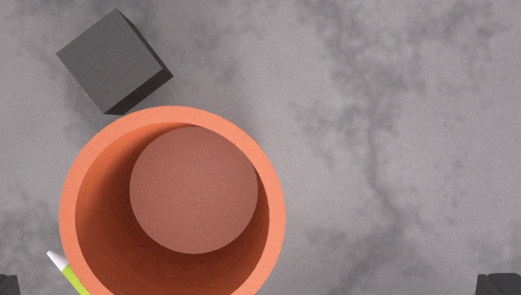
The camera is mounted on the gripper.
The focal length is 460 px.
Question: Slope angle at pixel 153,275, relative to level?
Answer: 88 deg.

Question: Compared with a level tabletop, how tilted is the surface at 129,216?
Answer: 87 deg.

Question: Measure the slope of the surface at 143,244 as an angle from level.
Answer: 87 deg.

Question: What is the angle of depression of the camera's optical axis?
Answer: 86 deg.

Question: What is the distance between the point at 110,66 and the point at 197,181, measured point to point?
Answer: 55 mm.

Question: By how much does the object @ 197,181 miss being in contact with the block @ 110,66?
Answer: 10 mm.

